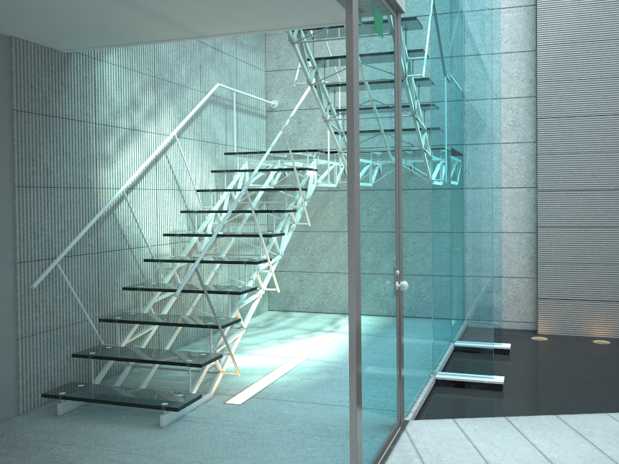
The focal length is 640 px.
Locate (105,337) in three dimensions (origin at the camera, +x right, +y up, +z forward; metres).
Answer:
(-1.29, -0.67, 4.12)

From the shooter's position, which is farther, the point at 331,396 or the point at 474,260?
the point at 474,260

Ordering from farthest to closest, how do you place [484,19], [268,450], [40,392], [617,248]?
[617,248]
[484,19]
[40,392]
[268,450]

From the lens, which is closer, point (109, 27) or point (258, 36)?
point (109, 27)

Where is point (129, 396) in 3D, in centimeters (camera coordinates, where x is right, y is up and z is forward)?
(-94, -86, 340)

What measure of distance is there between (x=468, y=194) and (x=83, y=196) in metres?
2.36

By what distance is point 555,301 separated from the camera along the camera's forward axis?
214 inches

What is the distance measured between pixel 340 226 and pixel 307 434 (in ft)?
10.9

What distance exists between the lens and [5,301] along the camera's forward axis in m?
3.38

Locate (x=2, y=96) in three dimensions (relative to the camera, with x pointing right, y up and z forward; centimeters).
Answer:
(-159, 70, 333)

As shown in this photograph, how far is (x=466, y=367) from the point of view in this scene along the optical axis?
13.2 ft

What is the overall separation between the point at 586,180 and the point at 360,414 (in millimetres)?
3732

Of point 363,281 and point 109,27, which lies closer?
point 363,281

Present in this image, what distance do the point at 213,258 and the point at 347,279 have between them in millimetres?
2216

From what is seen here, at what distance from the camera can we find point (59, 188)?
12.2ft

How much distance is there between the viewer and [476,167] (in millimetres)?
3930

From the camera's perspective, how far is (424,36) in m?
3.78

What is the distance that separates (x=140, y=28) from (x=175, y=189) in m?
1.81

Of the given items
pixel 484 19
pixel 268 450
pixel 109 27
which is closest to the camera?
pixel 268 450

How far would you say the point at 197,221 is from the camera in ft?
17.0

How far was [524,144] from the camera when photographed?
5.61 metres

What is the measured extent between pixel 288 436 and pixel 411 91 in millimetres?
1878

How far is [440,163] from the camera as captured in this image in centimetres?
400
